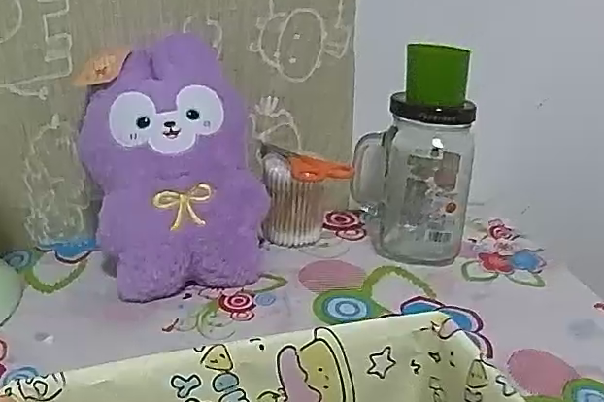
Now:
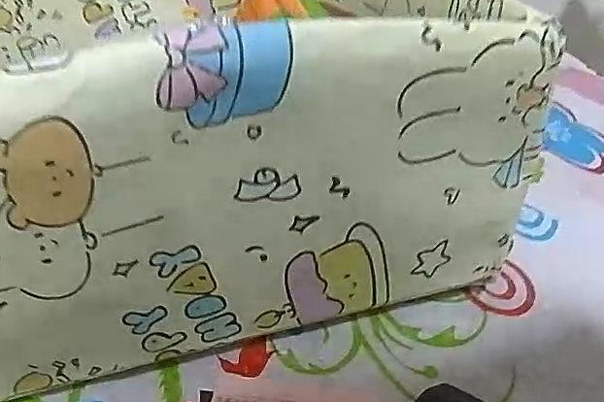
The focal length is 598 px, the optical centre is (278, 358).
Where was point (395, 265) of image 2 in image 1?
out of view
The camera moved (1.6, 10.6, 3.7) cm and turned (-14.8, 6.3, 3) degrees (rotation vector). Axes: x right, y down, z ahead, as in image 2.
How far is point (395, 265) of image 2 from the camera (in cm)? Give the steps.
Same point in image 1: out of view, so can't triangulate
Estimated depth ≈ 16.7 cm
